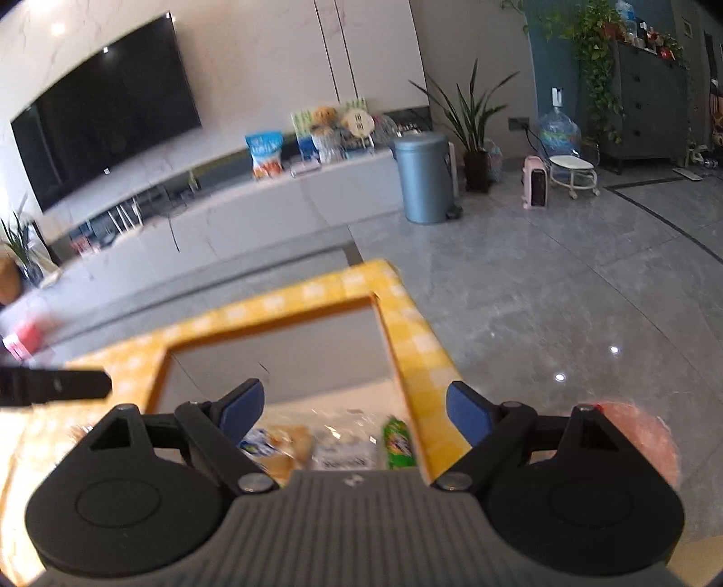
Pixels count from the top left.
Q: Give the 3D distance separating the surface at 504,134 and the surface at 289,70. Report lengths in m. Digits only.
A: 1.32
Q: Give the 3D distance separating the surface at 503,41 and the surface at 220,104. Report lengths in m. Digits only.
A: 1.65
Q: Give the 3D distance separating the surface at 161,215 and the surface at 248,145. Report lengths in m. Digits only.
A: 0.60
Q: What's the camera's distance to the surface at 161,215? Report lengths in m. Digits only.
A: 1.57
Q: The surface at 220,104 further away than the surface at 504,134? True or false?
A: false
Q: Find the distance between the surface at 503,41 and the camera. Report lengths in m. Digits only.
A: 1.40
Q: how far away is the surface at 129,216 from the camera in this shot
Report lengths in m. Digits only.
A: 1.57
